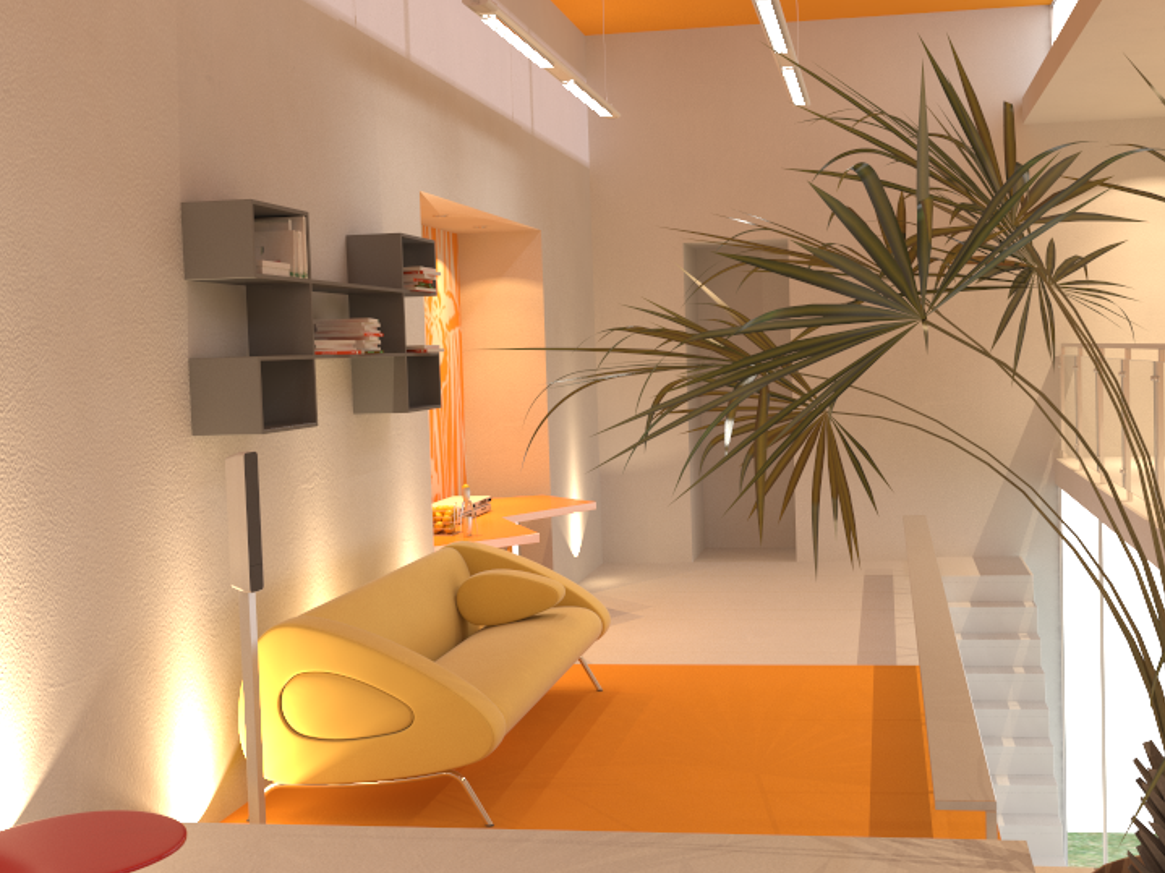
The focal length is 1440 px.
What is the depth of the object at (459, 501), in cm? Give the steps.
Opposite edges: (434, 504), (489, 504)
True size ≈ 34.8 cm
Apparent size = 489 − 434 = 55 px
Depth = focal length × true size / apparent size = 1440 × 34.8 / 55 = 911.1 cm
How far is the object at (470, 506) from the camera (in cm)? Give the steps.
Opposite edges: (466, 483), (469, 534)
True size ≈ 28.3 cm
Apparent size = √((469 − 466)² + (534 − 483)²) = 51 px
Depth = focal length × true size / apparent size = 1440 × 28.3 / 51 = 799.1 cm
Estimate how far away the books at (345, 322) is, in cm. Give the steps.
Opposite edges: (315, 324), (377, 321)
True size ≈ 25.6 cm
Apparent size = √((377 − 315)² + (324 − 321)²) = 62 px
Depth = focal length × true size / apparent size = 1440 × 25.6 / 62 = 594.6 cm
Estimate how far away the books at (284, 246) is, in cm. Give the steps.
Opposite edges: (281, 216), (281, 275)
True size ≈ 21.8 cm
Apparent size = 275 − 216 = 59 px
Depth = focal length × true size / apparent size = 1440 × 21.8 / 59 = 532.1 cm
